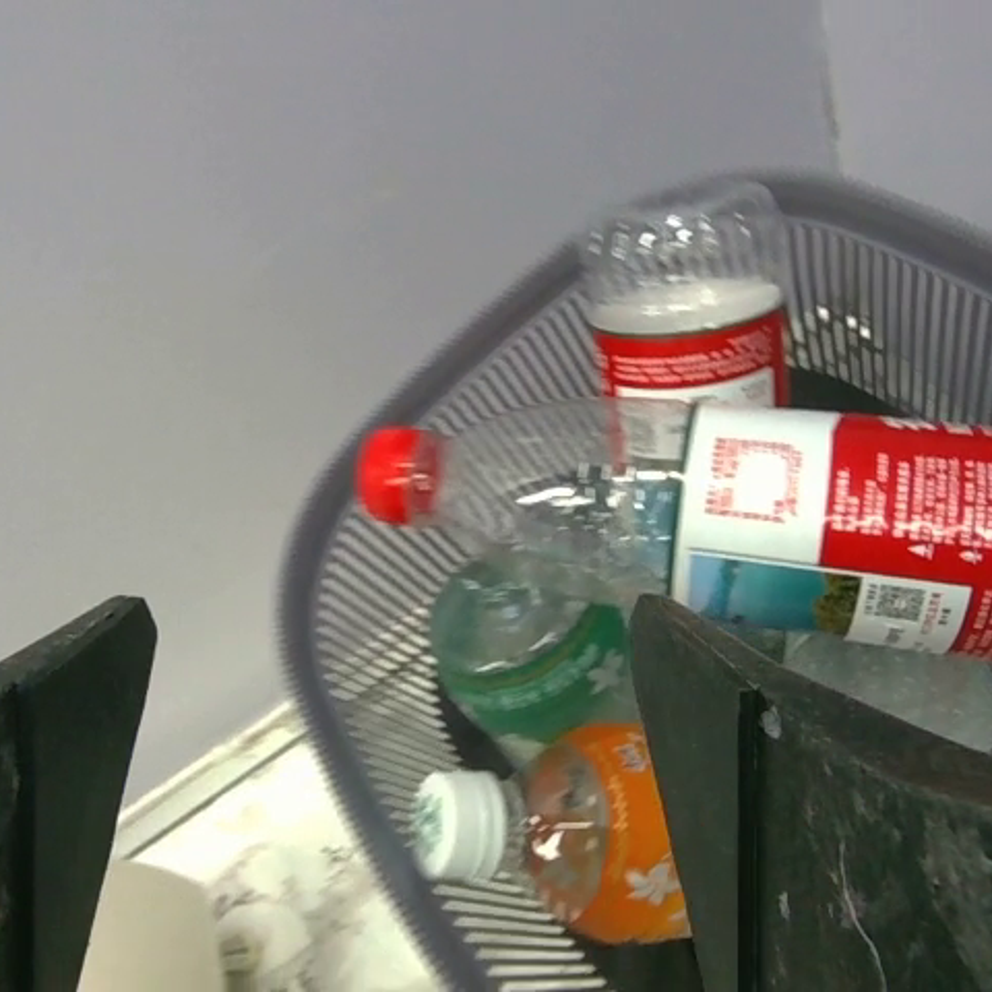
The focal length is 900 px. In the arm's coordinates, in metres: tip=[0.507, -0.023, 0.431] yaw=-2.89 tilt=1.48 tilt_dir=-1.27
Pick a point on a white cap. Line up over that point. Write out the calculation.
White cap: pixel (459, 800)
Going straight down, the gripper lands at: (633, 807)
Gap right in the image ≈ -0.044 m
Gap up in the image ≈ 0.003 m
Image right, in the arm's axes = (cos(yaw), sin(yaw)) = (cos(-2.89), sin(-2.89)) = (-0.969, -0.249)
Image up, in the arm's axes = (-sin(yaw), cos(yaw)) = (0.249, -0.969)
Move = gap right · image right + gap up · image up = -0.044 · (-0.969, -0.249) + 0.003 · (0.249, -0.969) = (0.043, 0.008) m
Target = tip + move = (0.507, -0.023) + (0.043, 0.008) = (0.550, -0.015) m
Distance to move = √(0.043² + 0.008²) = 0.044 m
Lined up already (within 0.02 m)? 0.044 ≥ 0.02, so no
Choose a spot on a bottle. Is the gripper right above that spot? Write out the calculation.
Bottle: pixel (945, 538)
Going straight down, the gripper lands at: (633, 807)
Gap right in the image ≈ 0.094 m
Gap up in the image ≈ 0.046 m
Image right, in the arm's axes = (cos(yaw), sin(yaw)) = (cos(-2.89), sin(-2.89)) = (-0.969, -0.249)
Image up, in the arm's axes = (-sin(yaw), cos(yaw)) = (0.249, -0.969)
Move = gap right · image right + gap up · image up = 0.094 · (-0.969, -0.249) + 0.046 · (0.249, -0.969) = (-0.080, -0.068) m
Target = tip + move = (0.507, -0.023) + (-0.080, -0.068) = (0.427, -0.091) m
Distance to move = √((-0.080)² + (-0.068)²) = 0.105 m
Lined up (within 0.02 m)? 0.105 ≥ 0.02, so no
